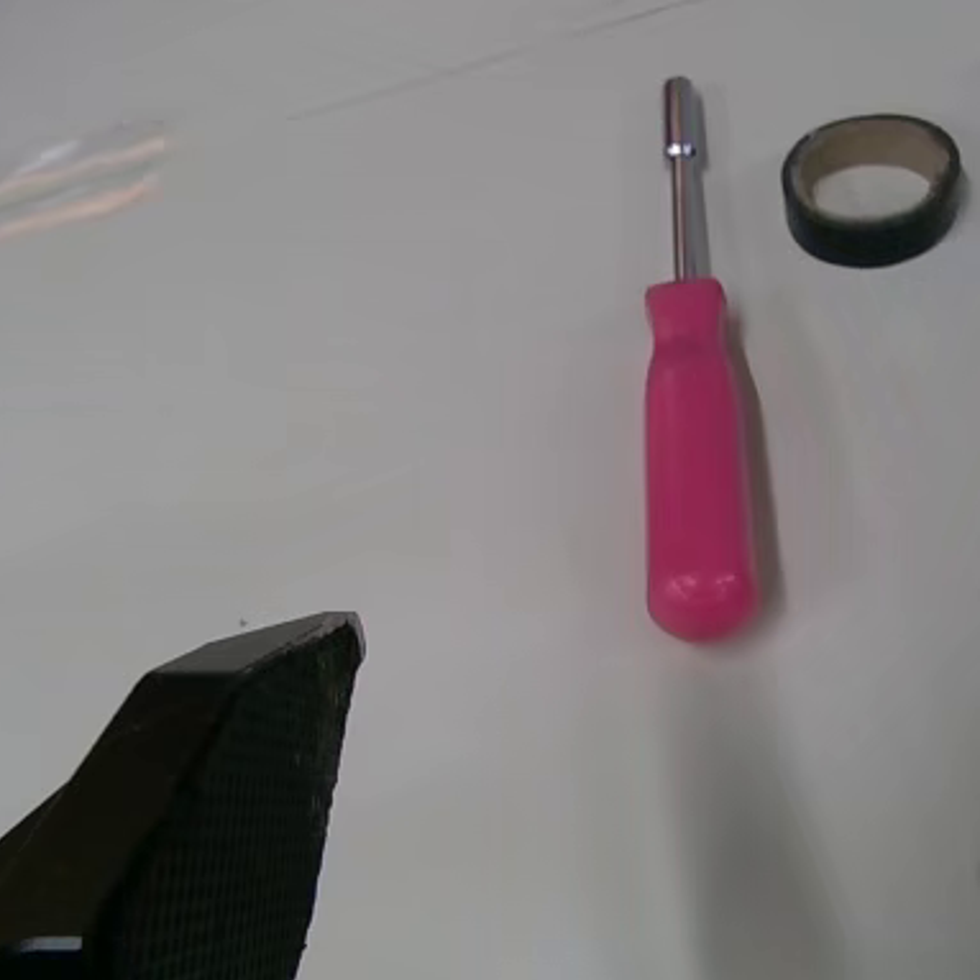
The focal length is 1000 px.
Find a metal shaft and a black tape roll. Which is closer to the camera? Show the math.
Metal shaft: at (684, 124), depth ≈ 27.9 cm
Black tape roll: at (901, 142), depth ≈ 25.0 cm
Compare the depths: 25.0 < 27.9
Closer to the camera: black tape roll
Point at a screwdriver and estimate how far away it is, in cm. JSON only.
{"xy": [702, 564], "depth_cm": 18.1}
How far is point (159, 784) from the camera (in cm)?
6.3
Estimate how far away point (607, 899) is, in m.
0.171
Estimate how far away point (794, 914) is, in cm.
16.3
